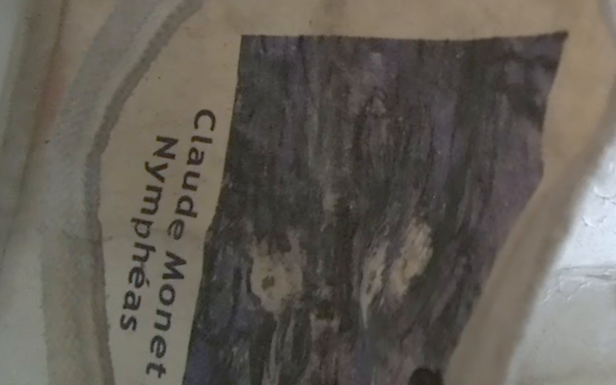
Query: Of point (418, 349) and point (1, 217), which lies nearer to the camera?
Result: point (418, 349)
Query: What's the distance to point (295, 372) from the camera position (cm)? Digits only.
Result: 16.7
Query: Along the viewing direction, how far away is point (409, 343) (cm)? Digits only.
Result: 13.8
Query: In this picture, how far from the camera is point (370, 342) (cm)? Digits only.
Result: 14.9
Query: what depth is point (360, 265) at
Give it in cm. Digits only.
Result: 15.7
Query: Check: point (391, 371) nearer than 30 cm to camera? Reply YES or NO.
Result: YES.
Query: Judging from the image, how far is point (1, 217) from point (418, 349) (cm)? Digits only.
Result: 18.0
